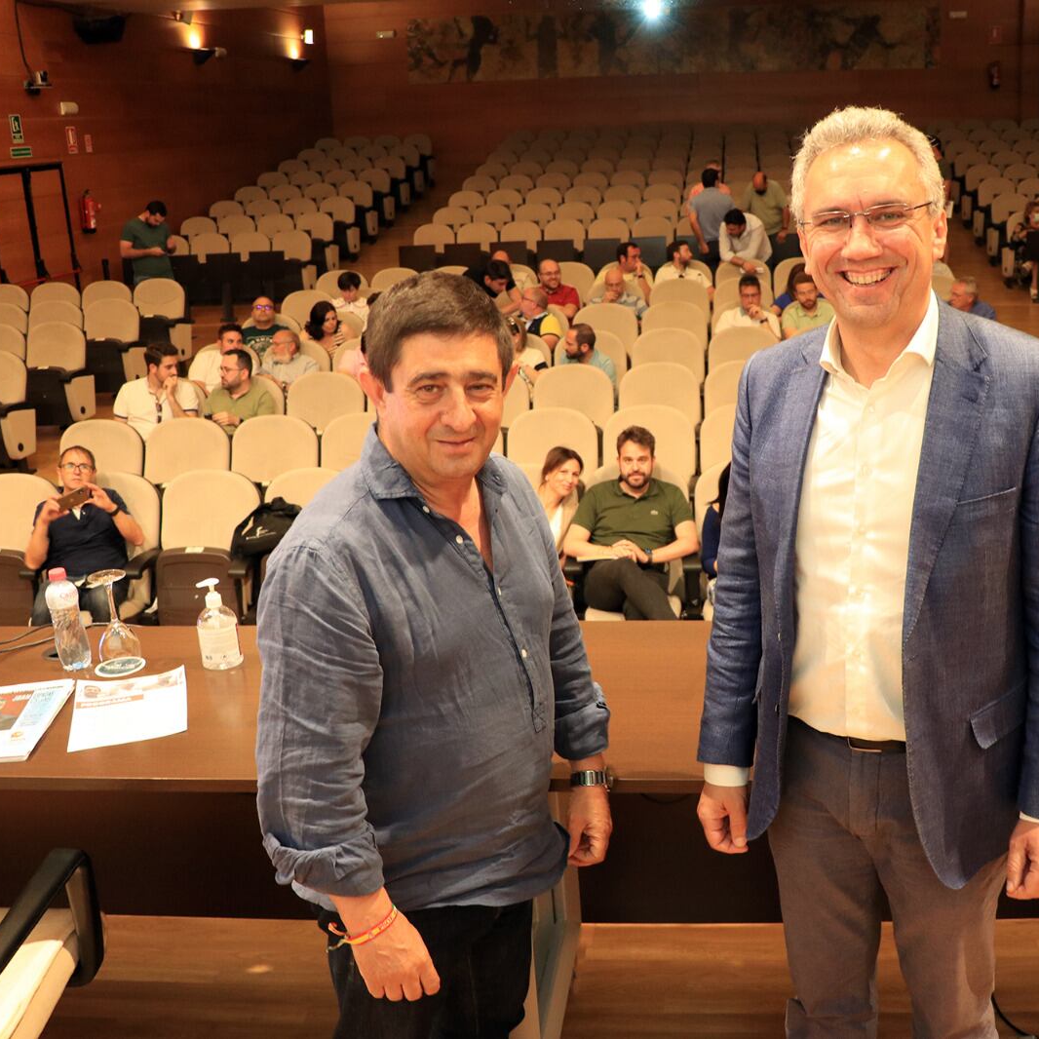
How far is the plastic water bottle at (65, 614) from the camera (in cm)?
249.4
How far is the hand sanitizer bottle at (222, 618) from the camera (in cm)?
243.9
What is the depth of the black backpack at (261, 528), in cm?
441.0
